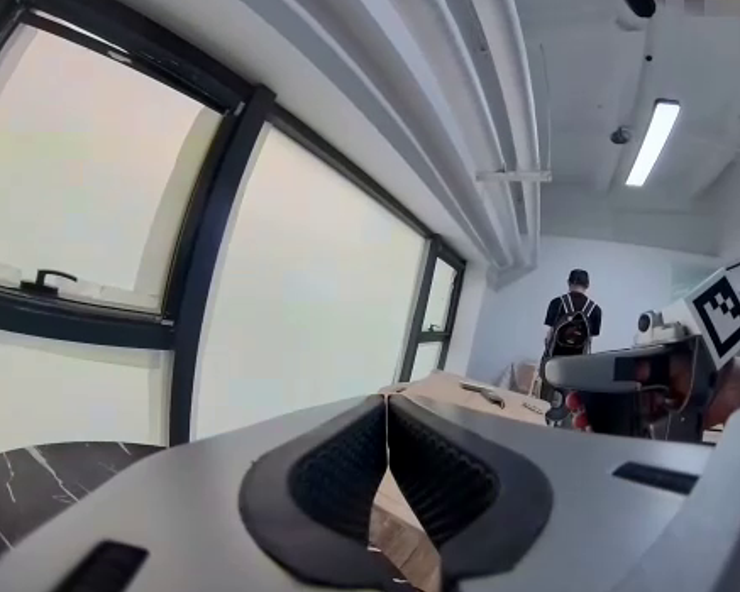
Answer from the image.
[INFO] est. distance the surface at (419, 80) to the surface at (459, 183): 86 centimetres
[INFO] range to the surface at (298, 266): 114 centimetres
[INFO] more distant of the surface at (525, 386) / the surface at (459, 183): the surface at (525, 386)
